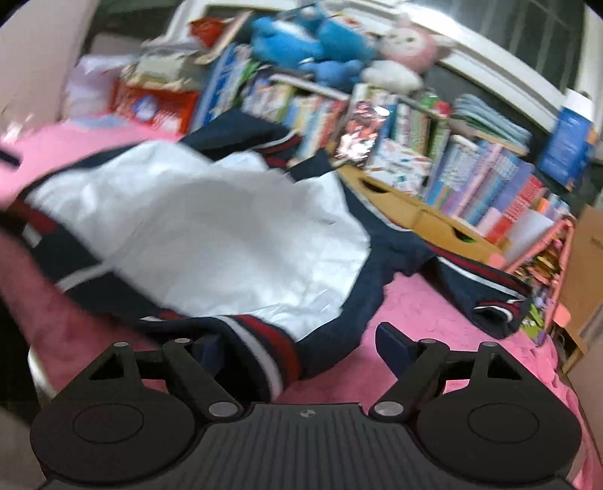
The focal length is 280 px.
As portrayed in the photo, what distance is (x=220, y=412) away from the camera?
2.11 inches

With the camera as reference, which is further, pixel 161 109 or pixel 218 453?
pixel 161 109

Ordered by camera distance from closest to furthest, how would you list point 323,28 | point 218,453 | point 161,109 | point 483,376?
point 218,453 → point 483,376 → point 323,28 → point 161,109

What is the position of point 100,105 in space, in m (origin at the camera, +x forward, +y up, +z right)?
(0.610, 0.478, -0.643)

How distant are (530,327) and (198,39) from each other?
3.219 feet

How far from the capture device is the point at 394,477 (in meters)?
0.04

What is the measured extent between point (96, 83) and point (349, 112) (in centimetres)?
75.4

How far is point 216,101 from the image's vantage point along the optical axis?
605 millimetres

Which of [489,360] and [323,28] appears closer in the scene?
[489,360]

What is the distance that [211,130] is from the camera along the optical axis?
468 mm

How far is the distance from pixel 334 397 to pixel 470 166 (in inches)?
23.12

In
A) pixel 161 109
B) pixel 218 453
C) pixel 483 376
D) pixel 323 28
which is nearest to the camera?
pixel 218 453

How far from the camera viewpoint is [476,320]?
14.35 inches

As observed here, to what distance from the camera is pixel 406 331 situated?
289mm

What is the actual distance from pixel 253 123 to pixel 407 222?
393 mm

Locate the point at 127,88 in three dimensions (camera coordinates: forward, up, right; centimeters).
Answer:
(59.9, 50.3, -52.9)

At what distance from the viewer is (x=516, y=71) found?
504mm

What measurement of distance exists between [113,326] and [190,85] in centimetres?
63.7

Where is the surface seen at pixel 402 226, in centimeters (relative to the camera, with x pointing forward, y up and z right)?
(60.7, 7.2, 21.3)

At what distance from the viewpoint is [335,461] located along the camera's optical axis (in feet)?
0.13

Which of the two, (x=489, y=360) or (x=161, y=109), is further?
(x=161, y=109)

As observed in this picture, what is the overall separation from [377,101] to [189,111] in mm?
466

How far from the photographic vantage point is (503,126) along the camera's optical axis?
52.5 cm
